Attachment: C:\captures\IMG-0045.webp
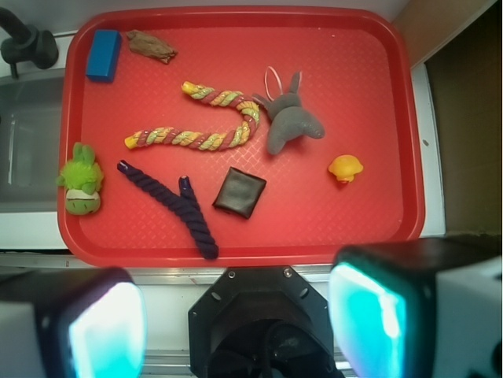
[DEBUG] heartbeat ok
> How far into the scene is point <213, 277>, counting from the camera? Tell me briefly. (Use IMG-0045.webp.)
Close to 30.5 cm.
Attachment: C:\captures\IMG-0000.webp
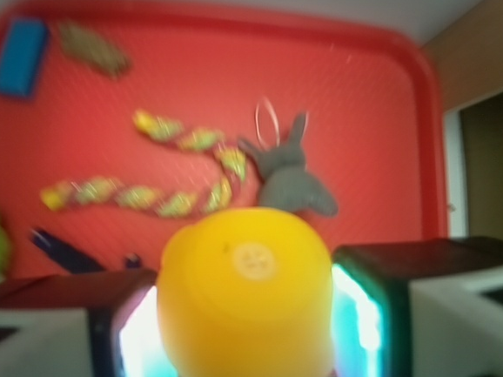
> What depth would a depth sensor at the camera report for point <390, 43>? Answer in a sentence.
It's roughly 27.0 cm from the lens.
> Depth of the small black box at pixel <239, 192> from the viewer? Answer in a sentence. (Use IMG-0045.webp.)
I'd say 29.4 cm.
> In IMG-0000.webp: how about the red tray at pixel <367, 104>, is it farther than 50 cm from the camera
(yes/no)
no
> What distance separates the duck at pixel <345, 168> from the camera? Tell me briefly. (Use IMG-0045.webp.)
Looks like 29.5 cm.
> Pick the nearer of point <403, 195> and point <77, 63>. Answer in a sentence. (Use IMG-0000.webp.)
Point <77, 63> sits closer.
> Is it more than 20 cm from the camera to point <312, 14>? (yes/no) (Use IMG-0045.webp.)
yes
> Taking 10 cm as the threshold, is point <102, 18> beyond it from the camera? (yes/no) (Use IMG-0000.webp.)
yes
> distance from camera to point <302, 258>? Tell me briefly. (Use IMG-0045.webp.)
Somewhere near 28.9 cm.
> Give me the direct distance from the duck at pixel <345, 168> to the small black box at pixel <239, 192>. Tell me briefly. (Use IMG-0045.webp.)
Straight line: 12.4 cm.
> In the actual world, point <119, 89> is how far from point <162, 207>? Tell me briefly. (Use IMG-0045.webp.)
Best guess: 16.0 cm.
